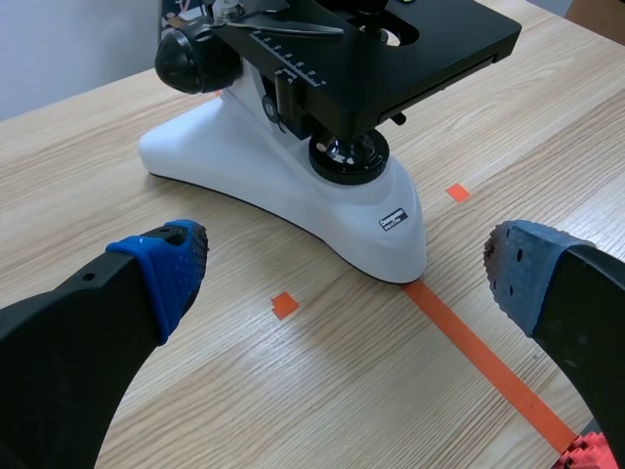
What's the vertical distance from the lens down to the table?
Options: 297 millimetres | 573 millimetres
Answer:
297 millimetres
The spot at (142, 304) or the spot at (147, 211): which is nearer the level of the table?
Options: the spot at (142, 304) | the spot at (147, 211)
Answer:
the spot at (147, 211)
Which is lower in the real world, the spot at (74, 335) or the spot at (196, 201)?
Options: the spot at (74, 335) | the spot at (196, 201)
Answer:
the spot at (196, 201)
